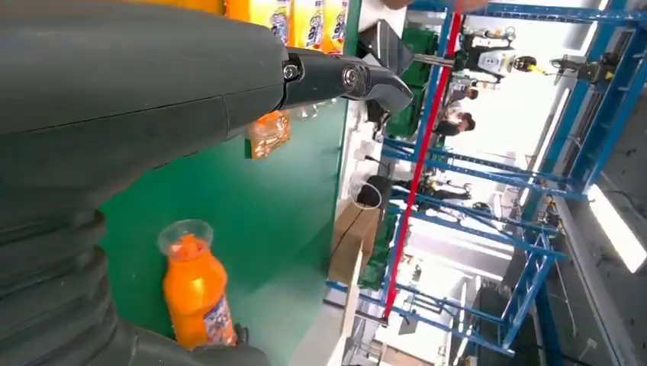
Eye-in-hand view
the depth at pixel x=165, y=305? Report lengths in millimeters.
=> 426 mm
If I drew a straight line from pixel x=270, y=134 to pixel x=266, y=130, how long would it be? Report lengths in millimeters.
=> 17 mm
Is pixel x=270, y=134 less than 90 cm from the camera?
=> Yes
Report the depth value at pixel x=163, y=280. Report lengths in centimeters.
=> 41.1 cm
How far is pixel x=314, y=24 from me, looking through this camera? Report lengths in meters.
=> 0.482 m
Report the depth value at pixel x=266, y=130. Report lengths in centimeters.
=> 54.3 cm
